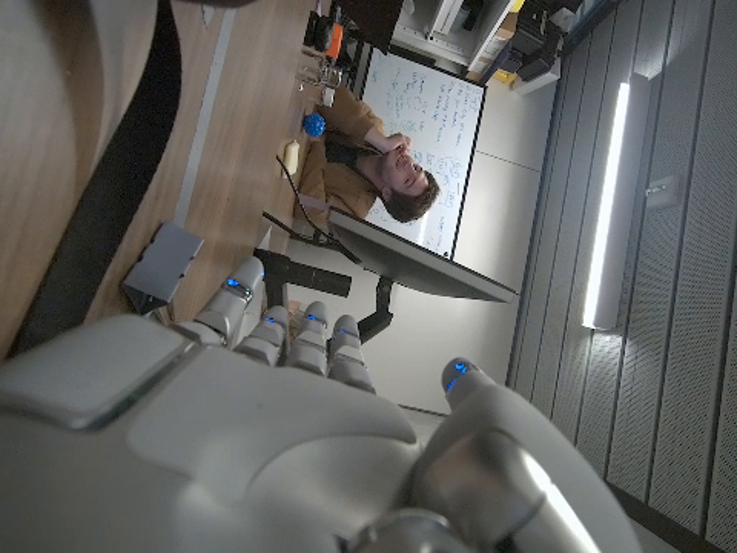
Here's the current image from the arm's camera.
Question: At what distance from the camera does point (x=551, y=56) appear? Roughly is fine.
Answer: roughly 219 cm

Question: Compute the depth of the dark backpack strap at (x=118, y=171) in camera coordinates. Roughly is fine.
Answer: roughly 15 cm

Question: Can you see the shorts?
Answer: no

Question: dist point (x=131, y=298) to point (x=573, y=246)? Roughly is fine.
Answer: roughly 230 cm

